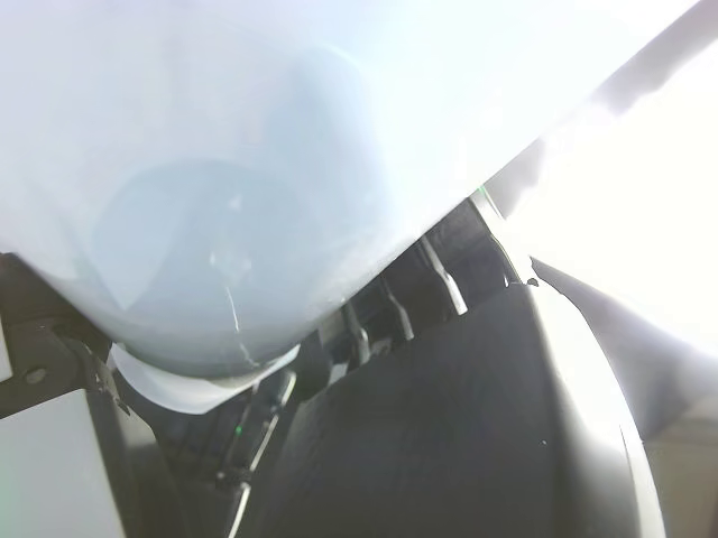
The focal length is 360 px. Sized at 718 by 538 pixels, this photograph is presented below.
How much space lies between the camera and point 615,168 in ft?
1.329

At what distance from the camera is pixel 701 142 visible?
0.358 m

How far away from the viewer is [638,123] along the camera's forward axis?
1.195ft
